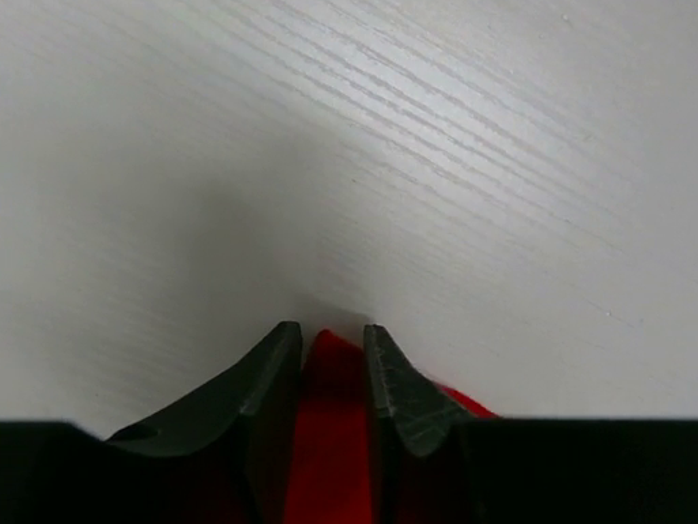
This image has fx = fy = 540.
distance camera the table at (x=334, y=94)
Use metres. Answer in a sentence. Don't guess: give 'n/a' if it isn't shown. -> Its depth is about 0.137 meters.
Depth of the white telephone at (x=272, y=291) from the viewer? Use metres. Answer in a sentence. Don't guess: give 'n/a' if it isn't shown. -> n/a
